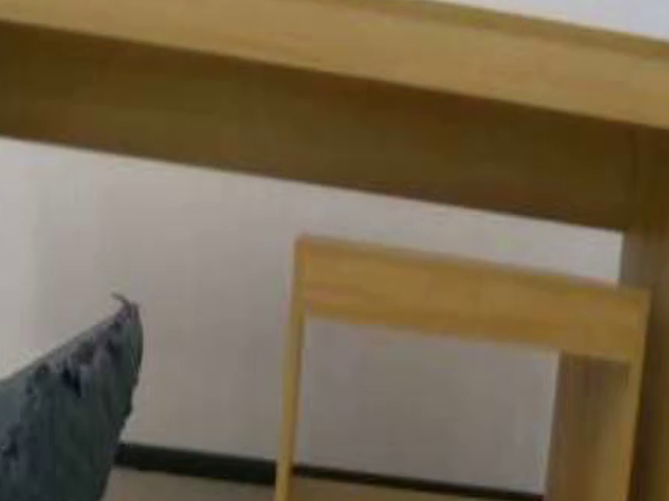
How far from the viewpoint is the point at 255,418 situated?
5.709 feet

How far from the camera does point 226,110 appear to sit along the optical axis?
4.692ft

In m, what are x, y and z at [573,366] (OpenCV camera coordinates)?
(0.462, 0.168, 1.391)

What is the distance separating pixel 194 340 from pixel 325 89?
1.951ft

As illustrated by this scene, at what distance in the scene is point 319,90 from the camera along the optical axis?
1409mm

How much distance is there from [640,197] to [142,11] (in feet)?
3.024

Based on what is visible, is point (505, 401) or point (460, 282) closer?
point (460, 282)

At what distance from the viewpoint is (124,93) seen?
1.430 meters

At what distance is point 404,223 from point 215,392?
1.747ft

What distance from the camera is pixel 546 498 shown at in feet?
4.833

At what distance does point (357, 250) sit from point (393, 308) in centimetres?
8.8

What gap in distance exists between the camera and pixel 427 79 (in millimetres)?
1124

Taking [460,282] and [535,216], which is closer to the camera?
[460,282]

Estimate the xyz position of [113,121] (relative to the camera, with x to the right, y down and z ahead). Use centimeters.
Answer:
(-41.1, -17.8, 144.0)

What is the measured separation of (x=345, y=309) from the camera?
3.768 ft

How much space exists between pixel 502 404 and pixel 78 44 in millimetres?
1070

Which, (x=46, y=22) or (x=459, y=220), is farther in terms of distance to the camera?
(x=459, y=220)

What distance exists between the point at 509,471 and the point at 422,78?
88.5 centimetres

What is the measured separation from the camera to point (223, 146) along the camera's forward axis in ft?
4.723

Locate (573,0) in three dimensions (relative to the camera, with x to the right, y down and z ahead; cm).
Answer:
(55.3, -43.0, 171.0)

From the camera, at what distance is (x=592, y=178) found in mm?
1436
